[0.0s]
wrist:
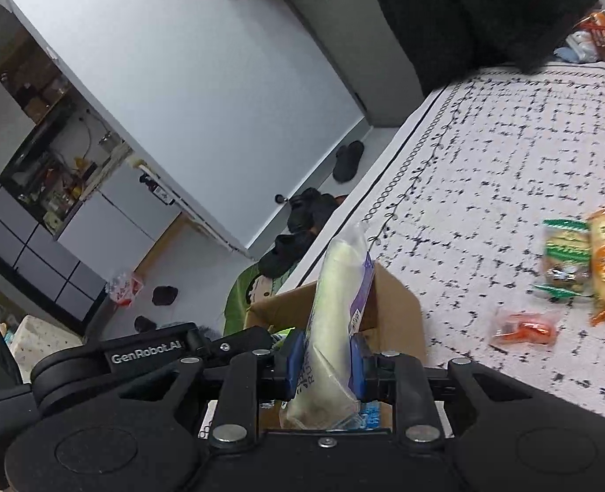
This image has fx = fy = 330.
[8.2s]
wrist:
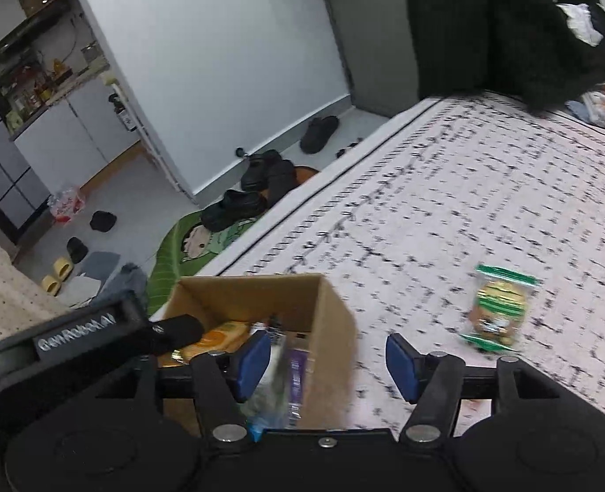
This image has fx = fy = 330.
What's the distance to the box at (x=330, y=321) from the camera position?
9.1 inches

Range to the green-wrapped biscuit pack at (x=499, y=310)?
9.5 inches

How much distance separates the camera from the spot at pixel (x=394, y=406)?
9.6 inches

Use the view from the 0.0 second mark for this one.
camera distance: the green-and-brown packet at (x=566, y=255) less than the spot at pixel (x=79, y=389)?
No

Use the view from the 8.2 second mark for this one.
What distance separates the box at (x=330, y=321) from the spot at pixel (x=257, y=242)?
8.4 inches

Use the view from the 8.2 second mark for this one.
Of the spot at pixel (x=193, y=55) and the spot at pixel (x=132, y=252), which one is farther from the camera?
The spot at pixel (x=132, y=252)

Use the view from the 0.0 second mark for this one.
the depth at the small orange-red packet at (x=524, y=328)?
8.3 inches

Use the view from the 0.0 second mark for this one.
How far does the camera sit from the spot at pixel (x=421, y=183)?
16.7 inches

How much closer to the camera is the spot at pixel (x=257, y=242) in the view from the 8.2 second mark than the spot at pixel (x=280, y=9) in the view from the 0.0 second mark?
31.2 inches

